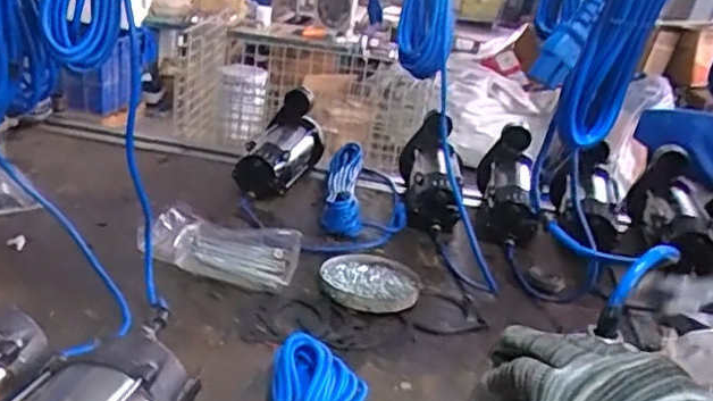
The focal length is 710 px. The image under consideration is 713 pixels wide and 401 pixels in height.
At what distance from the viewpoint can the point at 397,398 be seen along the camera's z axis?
2.579ft

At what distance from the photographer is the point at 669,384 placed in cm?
36.0

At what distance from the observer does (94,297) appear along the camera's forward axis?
89.3 cm

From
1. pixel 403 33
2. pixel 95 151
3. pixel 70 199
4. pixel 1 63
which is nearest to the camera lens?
pixel 1 63

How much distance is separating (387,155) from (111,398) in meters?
2.464

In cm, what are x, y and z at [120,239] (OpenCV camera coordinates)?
(-36.2, 5.9, 106.7)

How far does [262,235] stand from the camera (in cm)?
106.8

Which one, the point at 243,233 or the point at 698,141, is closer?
the point at 243,233

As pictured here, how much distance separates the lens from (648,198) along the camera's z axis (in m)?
1.226

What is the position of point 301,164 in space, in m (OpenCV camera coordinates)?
(-0.107, -0.070, 1.371)

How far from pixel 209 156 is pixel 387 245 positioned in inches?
18.50

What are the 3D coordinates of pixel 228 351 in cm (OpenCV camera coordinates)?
(-15.4, 18.2, 84.3)

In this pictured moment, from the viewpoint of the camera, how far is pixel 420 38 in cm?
90.2

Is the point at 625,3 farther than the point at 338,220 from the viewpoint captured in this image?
No

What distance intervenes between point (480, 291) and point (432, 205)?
0.240 m

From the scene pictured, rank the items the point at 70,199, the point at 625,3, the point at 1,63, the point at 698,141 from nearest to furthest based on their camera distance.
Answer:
the point at 625,3
the point at 1,63
the point at 70,199
the point at 698,141

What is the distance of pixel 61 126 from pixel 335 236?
625 mm

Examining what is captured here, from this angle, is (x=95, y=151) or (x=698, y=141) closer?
(x=95, y=151)

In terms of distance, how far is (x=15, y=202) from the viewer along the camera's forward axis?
1.101m

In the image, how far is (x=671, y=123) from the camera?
1639 millimetres

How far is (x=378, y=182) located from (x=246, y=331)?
0.570 meters

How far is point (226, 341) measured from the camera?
85.8cm

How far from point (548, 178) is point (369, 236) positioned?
32.9 cm
